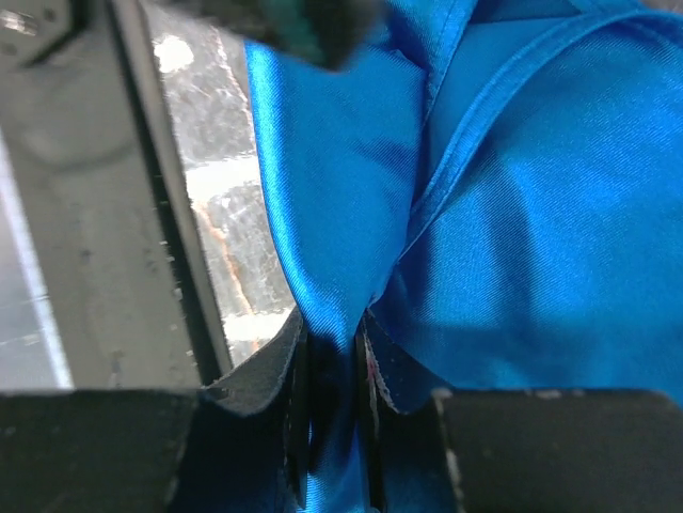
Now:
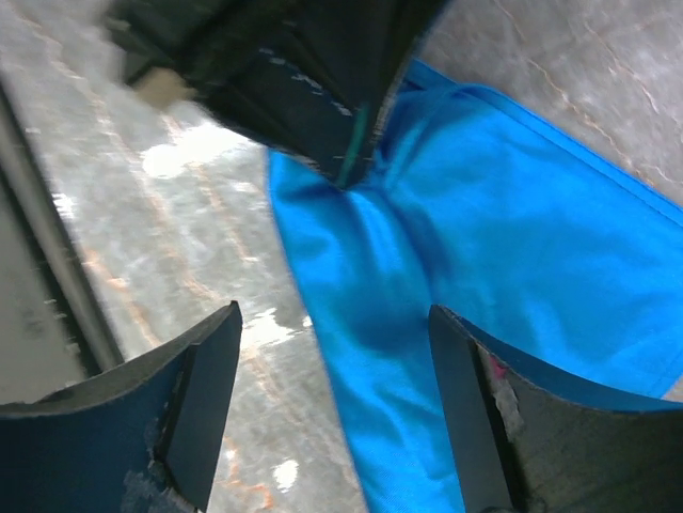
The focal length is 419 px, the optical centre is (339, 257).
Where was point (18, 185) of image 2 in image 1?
[147, 122]
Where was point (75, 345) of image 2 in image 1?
[179, 291]
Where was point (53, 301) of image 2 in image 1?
[166, 243]
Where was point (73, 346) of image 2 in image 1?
[177, 291]
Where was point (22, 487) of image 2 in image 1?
on the gripper
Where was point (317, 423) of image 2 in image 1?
hidden
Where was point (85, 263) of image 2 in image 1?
[193, 208]
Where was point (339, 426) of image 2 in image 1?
hidden
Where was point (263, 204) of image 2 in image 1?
hidden
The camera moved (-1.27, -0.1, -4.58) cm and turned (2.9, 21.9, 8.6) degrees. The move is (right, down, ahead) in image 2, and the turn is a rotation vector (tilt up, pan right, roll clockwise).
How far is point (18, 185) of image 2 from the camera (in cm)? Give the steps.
Same point in image 1: (147, 122)
Lens distortion: small
Corrected for the turn = (147, 122) rotated by (-2.9, -21.9, -8.6) degrees = (-122, 159)
Parallax in x = -122 - 18 = -140 px
Pixels from centre = -122 - 339 = -461 px
Depth = (focal length · move right - pixels from centre · move ahead) / parallax = (419 · (-1.27) - (-461) · (-4.58)) / (-140) = (-532.13 - 2111.38) / (-140) = -2643.51 / (-140) = 18.9 cm
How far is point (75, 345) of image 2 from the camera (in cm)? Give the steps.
Same point in image 1: (179, 291)
Lens distortion: small
Corrected for the turn = (179, 291) rotated by (-2.9, -21.9, -8.6) degrees = (-39, 369)
Parallax in x = -39 - 75 = -114 px
Pixels from centre = -39 - 339 = -378 px
Depth = (focal length · move right - pixels from centre · move ahead) / parallax = (419 · (-1.27) - (-378) · (-4.58)) / (-114) = (-532.13 - 1731.24) / (-114) = -2263.37 / (-114) = 19.9 cm
